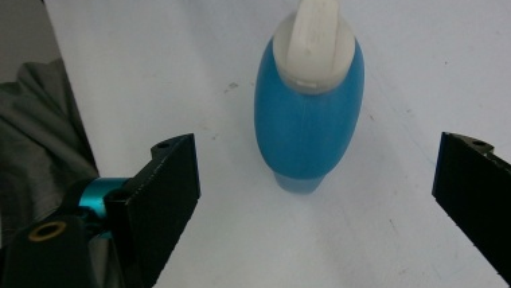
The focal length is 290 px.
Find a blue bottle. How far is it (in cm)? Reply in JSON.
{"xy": [309, 86], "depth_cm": 11.5}
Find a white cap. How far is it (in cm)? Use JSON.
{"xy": [313, 38], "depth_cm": 10.7}
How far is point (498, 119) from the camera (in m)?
0.30
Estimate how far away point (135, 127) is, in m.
0.31
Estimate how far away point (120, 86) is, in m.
0.32
